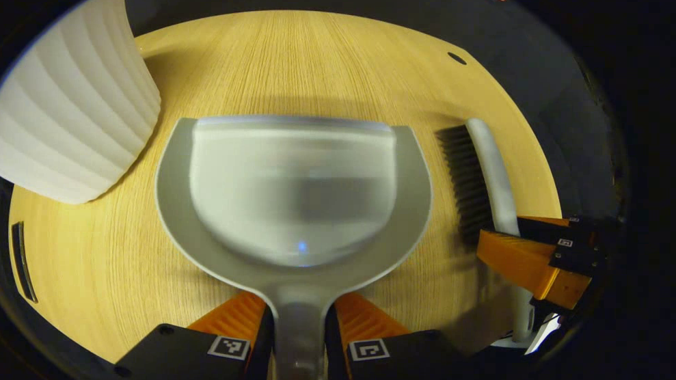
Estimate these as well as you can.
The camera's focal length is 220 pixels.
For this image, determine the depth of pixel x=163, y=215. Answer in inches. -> 4.1in.
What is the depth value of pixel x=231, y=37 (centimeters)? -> 24.1cm.
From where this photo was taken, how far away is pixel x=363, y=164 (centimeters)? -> 18.8cm.
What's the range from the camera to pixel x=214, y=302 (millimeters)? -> 134mm.
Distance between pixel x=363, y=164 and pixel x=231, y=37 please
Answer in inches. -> 12.7in.
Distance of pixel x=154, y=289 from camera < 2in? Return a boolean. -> False
